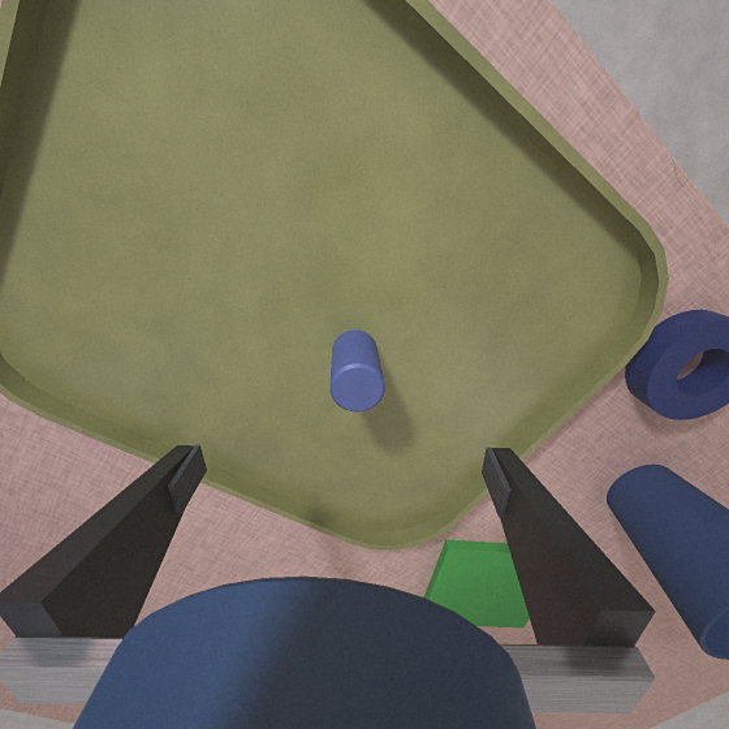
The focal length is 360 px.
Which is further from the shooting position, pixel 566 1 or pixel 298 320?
pixel 566 1

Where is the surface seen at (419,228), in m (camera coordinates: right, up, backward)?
(0.028, 0.069, -0.182)

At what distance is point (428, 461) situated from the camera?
250 mm

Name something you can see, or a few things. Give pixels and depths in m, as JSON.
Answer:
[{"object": "tray", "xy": [296, 233], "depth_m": 0.180}, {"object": "cup", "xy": [680, 547], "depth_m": 0.215}, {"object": "tile", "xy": [478, 583], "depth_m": 0.305}, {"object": "cylinder", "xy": [356, 371], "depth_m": 0.164}]

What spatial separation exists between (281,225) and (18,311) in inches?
5.80

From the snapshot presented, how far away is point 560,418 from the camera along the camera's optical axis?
22.4cm

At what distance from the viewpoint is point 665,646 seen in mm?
386

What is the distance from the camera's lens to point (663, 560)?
222 millimetres

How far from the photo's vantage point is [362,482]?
25.5cm

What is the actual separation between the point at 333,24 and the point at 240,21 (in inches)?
1.47

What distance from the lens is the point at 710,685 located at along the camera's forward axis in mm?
433

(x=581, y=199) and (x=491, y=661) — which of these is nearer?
(x=491, y=661)

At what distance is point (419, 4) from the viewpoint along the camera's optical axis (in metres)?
0.135

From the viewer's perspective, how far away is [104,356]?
0.203 metres

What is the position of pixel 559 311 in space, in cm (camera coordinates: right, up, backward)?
(11.2, 3.0, -20.6)

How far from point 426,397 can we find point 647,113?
3.194 ft

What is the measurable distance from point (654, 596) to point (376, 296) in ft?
1.321

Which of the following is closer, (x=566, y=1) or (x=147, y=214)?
(x=147, y=214)
